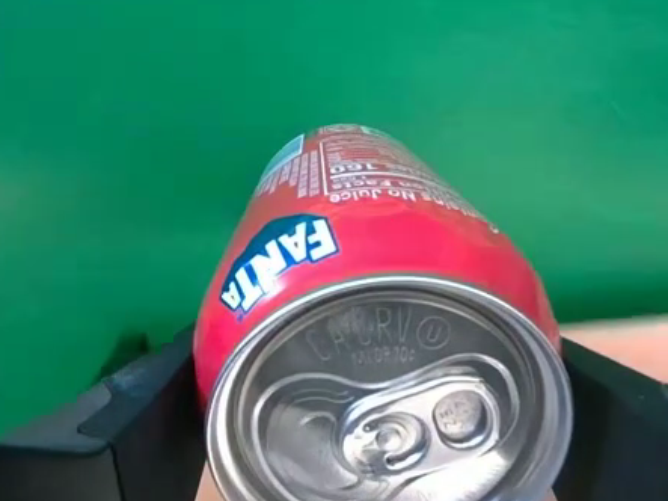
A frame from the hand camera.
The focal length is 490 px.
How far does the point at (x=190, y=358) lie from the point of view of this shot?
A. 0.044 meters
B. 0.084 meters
B. 0.084 meters
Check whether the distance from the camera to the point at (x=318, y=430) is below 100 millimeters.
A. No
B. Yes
B. Yes
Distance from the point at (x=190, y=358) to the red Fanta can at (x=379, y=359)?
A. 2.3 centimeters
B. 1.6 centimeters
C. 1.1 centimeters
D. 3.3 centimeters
D. 3.3 centimeters
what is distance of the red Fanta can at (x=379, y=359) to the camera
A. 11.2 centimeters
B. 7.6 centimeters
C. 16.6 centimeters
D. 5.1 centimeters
B. 7.6 centimeters
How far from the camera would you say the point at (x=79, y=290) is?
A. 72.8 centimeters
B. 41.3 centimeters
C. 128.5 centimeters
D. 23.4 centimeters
D. 23.4 centimeters
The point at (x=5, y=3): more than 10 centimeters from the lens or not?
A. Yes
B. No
A. Yes
